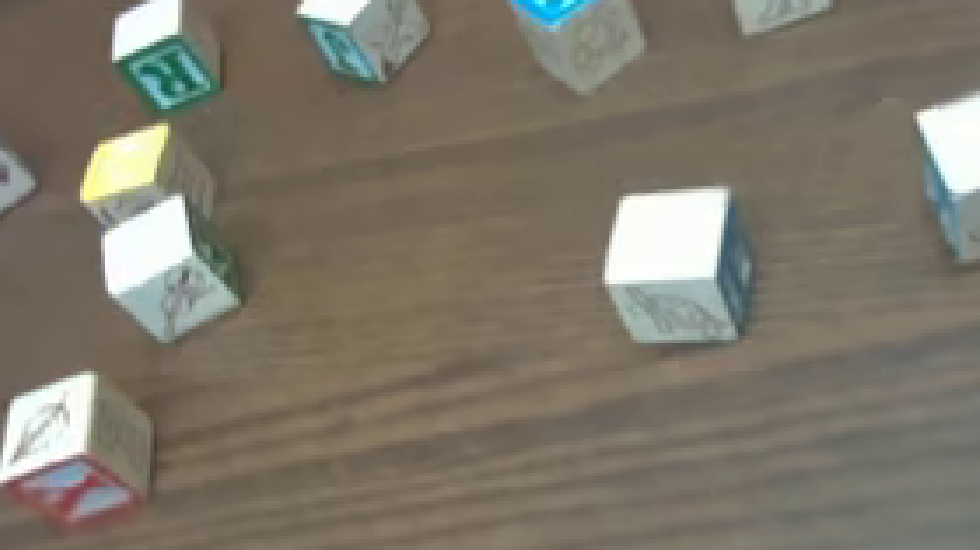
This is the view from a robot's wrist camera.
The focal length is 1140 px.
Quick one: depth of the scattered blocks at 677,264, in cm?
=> approx. 29 centimeters
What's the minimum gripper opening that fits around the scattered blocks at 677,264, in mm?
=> approx. 38 millimeters
